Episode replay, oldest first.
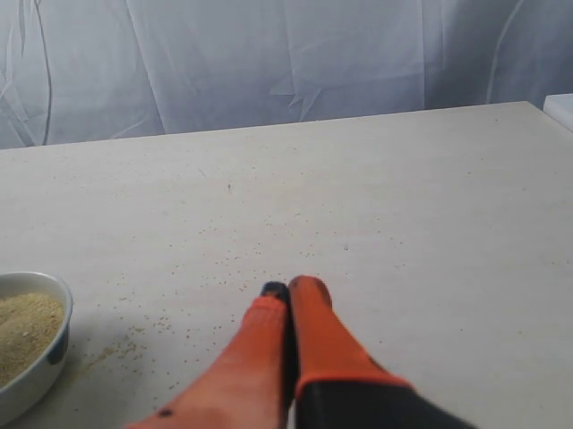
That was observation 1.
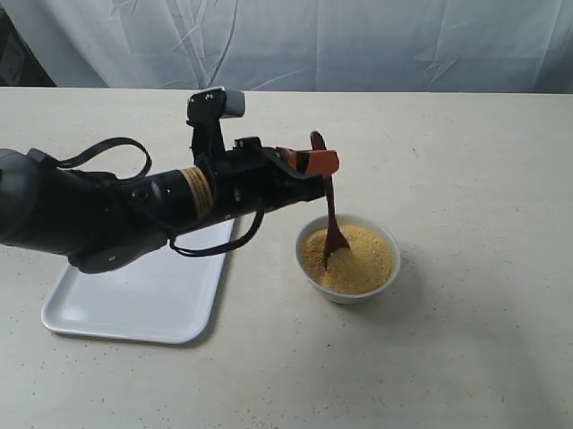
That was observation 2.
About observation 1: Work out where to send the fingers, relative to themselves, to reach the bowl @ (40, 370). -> Approximately 15cm to the left, 12cm down and 12cm forward.
